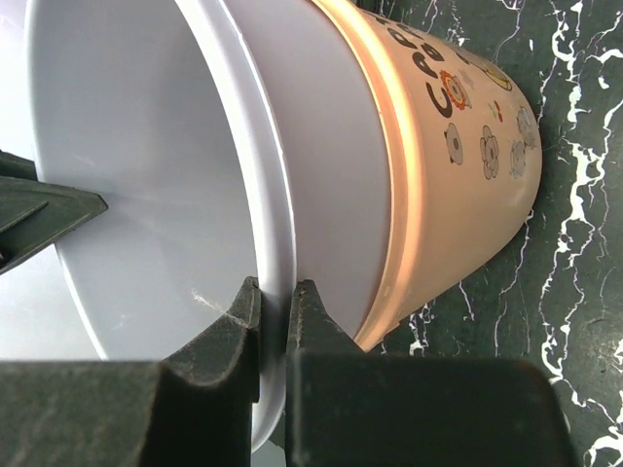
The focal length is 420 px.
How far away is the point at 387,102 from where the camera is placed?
0.597 feet

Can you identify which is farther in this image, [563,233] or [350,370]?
[563,233]

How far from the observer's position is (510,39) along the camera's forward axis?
15.06 inches

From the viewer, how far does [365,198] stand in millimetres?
165

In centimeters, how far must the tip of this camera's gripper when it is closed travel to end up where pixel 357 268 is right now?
3.4

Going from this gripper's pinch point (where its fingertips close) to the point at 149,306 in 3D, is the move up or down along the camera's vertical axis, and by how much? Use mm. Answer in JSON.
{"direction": "down", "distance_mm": 31}

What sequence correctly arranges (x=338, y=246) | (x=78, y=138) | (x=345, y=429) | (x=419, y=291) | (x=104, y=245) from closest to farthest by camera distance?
(x=345, y=429), (x=338, y=246), (x=419, y=291), (x=78, y=138), (x=104, y=245)

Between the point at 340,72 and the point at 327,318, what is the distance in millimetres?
104

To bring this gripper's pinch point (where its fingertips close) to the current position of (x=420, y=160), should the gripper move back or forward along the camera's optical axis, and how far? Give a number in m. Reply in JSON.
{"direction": "forward", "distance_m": 0.036}

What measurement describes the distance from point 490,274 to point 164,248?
11.53 inches

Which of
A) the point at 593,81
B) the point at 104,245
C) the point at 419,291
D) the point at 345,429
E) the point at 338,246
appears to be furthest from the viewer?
the point at 593,81

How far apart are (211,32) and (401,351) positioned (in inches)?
16.55

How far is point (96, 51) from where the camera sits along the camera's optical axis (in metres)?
0.244

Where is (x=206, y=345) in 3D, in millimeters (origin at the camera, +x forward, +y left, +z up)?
(85, 21, -23)

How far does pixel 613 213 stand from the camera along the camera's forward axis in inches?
13.05

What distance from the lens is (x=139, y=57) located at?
10.06 inches

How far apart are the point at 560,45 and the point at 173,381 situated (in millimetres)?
421

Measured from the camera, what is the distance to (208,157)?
29.3 centimetres

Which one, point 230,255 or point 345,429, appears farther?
point 230,255

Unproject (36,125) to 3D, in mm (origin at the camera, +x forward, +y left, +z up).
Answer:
(258, 172, 68)

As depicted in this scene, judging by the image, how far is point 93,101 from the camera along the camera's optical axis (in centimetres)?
26.3

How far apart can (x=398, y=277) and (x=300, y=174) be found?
0.082 meters

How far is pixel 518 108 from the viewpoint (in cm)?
31.2

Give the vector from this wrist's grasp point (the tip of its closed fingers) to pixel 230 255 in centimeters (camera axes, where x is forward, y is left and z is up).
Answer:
(14.5, 4.6, 0.4)

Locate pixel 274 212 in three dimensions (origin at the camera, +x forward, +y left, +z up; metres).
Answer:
(0.124, 0.011, 0.006)

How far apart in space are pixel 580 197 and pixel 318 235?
30.0cm
